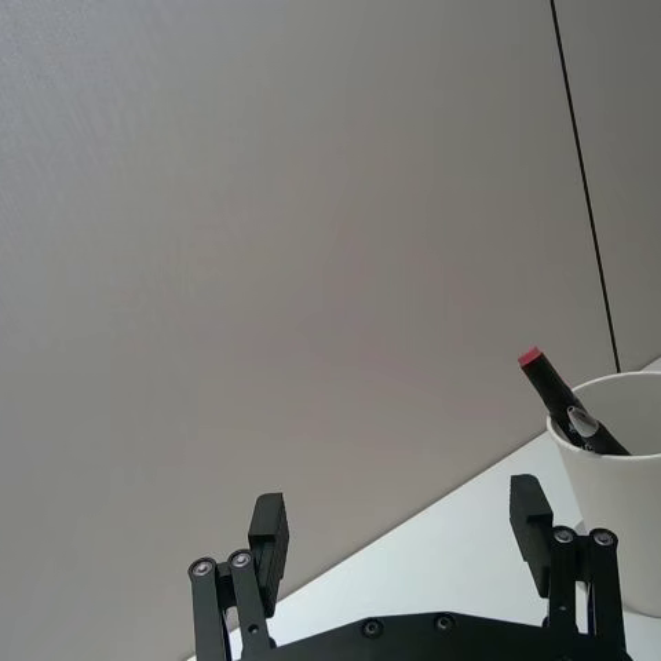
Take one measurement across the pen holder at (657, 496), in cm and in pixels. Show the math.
Actual size: about 13.1 cm
Opposite edges: (628, 607), (641, 372)
Size in the image = sqrt((641 - 628)^2 + (607 - 372)^2) = 235 px
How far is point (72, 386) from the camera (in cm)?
30.8
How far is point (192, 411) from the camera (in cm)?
34.1
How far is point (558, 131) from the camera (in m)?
0.456
